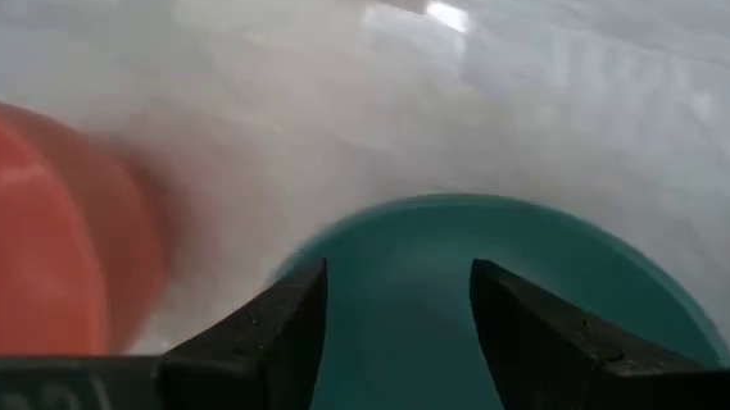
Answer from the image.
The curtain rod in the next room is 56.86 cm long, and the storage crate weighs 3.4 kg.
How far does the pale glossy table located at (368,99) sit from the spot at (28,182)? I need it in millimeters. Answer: Roughly 183 mm in a straight line.
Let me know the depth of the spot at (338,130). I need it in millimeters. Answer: 199 mm or so.
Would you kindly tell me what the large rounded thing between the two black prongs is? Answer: It is a round teal dish, which looks like a bowl or plate.
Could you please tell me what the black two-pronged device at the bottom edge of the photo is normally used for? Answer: Gripping and picking up objects
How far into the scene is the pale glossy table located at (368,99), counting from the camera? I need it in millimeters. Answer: Roughly 194 mm from the viewpoint.
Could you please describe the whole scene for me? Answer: A round teal dish sits on a pale, shiny surface, with part of a red, rounded container visible at the left. Two black gripper fingers reach in from the bottom edge, in front of the teal dish. A bright reflection shows on the surface near the top.
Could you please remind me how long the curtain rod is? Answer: 56.86 cm
